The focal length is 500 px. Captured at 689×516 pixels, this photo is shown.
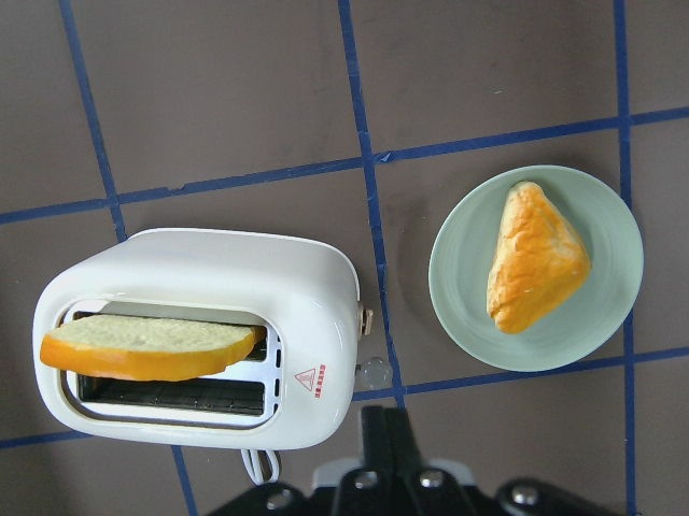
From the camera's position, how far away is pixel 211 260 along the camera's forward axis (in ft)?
1.212

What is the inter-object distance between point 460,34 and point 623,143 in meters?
0.183

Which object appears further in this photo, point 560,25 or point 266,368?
point 560,25

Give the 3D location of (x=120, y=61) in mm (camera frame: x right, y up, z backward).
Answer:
(-208, 174, -447)

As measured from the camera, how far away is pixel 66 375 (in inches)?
13.54

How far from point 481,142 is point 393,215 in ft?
0.347

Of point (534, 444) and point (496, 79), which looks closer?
point (496, 79)

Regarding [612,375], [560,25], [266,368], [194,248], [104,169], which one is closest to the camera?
[266,368]

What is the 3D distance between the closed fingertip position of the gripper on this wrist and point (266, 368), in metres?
0.197

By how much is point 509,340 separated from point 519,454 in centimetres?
13.9

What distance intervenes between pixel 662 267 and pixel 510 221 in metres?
0.173

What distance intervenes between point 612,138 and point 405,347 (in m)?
0.280

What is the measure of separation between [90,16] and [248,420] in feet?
1.230

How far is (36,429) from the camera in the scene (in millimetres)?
534

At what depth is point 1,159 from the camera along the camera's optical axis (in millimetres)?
468

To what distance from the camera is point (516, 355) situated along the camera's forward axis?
0.493 metres

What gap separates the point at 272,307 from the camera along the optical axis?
329 mm

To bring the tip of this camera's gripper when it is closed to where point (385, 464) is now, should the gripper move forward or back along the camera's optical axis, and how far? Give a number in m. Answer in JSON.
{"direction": "back", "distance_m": 0.039}

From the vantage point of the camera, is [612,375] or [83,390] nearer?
[83,390]

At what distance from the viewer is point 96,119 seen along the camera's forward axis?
1.506ft

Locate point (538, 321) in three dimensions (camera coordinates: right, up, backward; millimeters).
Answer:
(186, -67, -493)

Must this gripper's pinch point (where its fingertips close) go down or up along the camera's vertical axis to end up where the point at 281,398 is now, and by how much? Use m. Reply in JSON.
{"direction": "down", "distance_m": 0.039}

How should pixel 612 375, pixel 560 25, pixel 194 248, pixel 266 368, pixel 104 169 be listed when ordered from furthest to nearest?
pixel 612 375, pixel 104 169, pixel 560 25, pixel 194 248, pixel 266 368

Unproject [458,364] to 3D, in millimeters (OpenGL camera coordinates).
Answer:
(110, -114, -512)

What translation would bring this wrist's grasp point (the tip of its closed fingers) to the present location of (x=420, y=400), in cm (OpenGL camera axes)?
(6.2, -9.3, -36.2)

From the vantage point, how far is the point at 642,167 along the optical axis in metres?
0.466

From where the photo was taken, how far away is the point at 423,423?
20.78 inches
